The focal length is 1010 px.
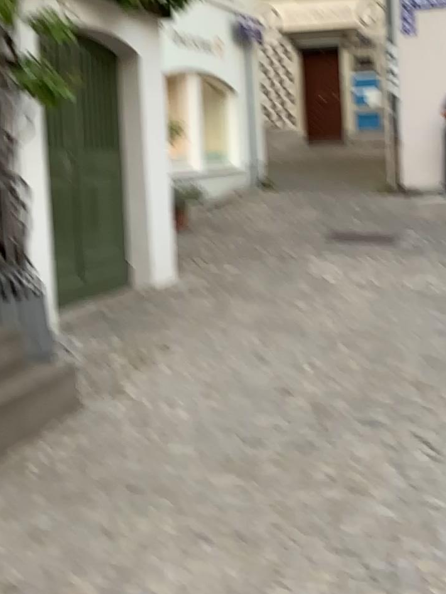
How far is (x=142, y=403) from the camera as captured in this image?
16.2 feet

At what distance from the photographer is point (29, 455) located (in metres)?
4.24

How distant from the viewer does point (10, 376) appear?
4.60 metres

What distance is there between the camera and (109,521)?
3.64 metres

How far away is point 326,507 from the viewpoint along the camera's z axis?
12.3 feet
